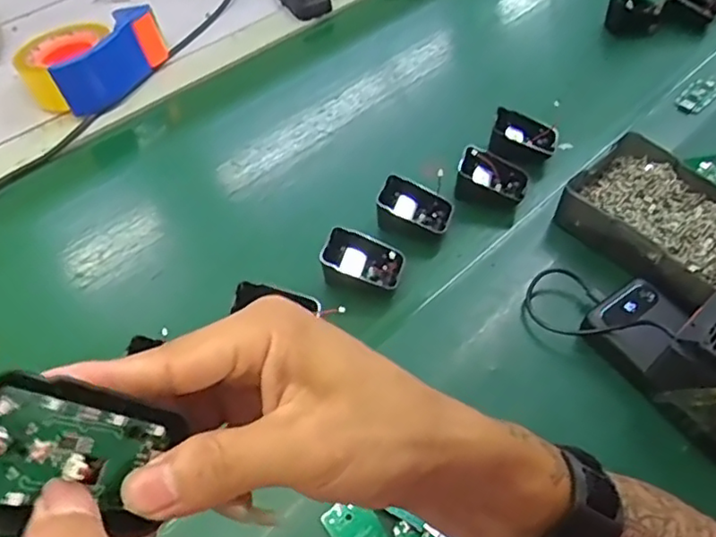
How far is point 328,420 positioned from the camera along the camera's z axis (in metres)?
0.213

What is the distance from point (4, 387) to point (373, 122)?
0.584 m

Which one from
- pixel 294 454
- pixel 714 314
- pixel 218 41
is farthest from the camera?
pixel 218 41

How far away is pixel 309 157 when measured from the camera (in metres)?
0.672

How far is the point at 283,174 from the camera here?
658 mm

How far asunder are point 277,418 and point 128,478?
0.051 metres

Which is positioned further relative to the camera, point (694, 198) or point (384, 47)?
point (384, 47)

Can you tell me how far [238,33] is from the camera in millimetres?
806

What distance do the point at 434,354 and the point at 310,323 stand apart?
297mm

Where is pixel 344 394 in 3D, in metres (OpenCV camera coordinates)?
(-0.005, 0.045, 0.222)

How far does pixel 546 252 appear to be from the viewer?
577 millimetres

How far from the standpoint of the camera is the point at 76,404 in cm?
19.6

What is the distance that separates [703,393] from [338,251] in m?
0.293

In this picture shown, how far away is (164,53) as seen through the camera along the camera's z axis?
73.9 centimetres

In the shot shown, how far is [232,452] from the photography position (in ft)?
0.679

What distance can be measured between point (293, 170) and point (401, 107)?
0.529ft

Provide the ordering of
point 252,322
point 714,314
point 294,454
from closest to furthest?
point 294,454 → point 252,322 → point 714,314

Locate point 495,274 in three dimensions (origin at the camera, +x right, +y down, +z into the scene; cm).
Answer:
(12.1, 0.5, 54.6)

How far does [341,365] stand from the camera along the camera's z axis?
0.229 metres

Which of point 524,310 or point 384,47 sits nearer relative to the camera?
point 524,310

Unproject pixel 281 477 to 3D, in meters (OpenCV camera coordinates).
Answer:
(-0.025, 0.069, 0.207)

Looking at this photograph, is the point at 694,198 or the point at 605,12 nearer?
the point at 694,198

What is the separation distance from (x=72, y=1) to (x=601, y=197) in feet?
2.464
